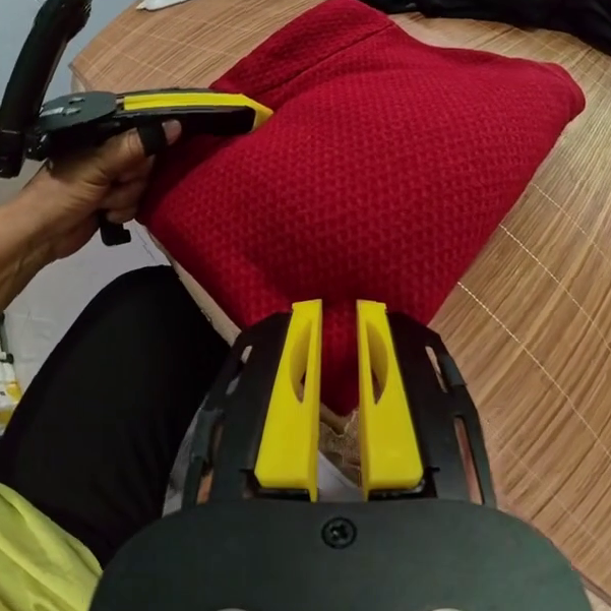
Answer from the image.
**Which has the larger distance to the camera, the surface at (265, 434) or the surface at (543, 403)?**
the surface at (543, 403)

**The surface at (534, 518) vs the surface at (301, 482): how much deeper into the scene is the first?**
10.1 centimetres

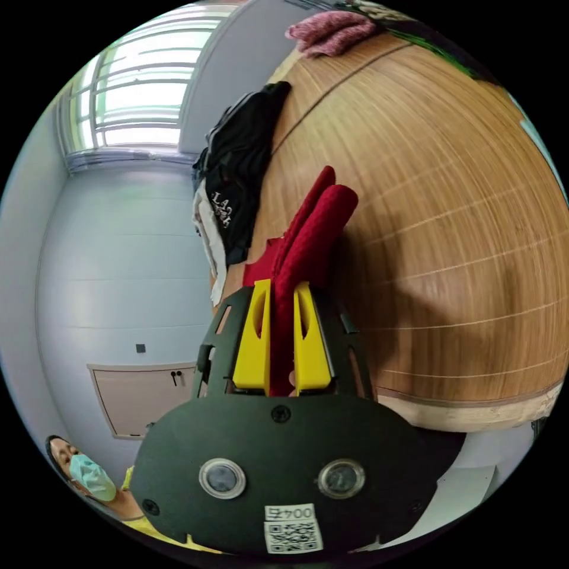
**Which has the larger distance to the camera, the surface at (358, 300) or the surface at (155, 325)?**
the surface at (155, 325)

